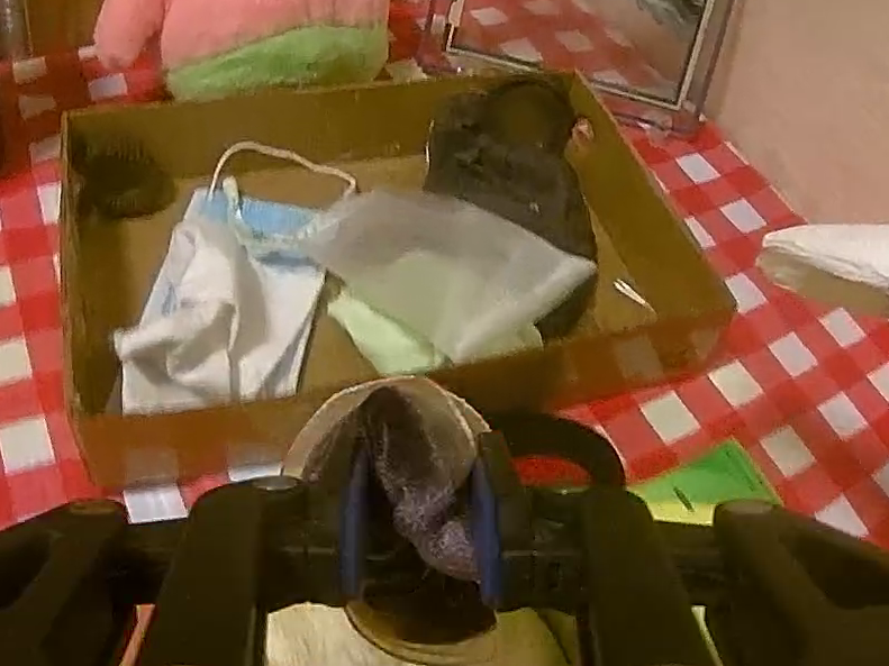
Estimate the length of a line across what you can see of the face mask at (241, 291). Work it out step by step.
Physical span ≈ 9.0 cm
Edges: (161, 268), (313, 312)
Apparent span = √((313 - 161)² + (312 - 268)²) = 158 px
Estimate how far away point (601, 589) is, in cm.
7.7
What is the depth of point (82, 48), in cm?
61.5
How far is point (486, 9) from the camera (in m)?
0.619
